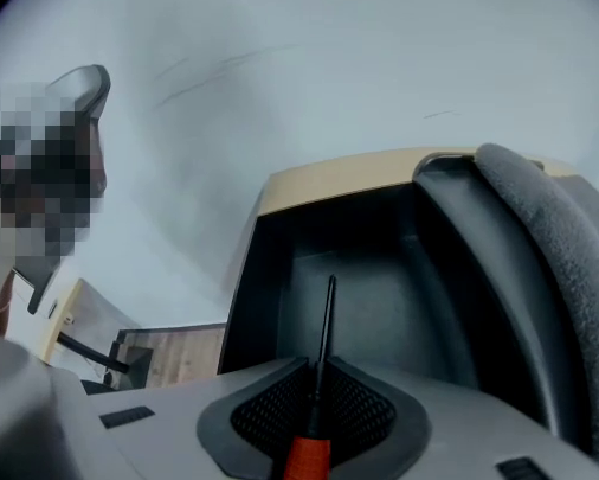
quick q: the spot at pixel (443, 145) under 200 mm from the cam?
No
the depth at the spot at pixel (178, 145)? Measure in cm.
37.0 cm
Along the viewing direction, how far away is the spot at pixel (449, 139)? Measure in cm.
30.3 cm
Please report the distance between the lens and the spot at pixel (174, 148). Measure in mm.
375 mm
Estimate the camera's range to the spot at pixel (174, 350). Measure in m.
1.294 m
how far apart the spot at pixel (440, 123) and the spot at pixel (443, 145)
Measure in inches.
2.0 in
